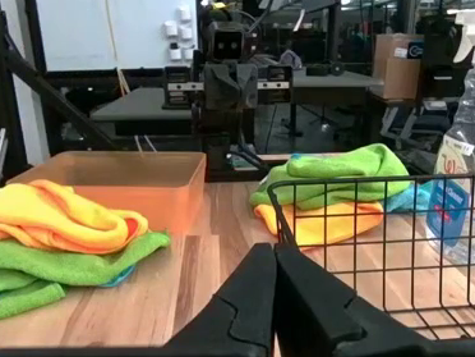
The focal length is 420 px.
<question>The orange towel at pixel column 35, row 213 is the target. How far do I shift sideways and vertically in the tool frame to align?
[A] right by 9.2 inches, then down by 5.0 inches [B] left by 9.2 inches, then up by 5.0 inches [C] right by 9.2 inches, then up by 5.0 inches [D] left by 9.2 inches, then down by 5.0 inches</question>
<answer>D</answer>
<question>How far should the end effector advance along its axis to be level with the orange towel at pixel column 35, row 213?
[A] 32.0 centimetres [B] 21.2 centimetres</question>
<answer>A</answer>
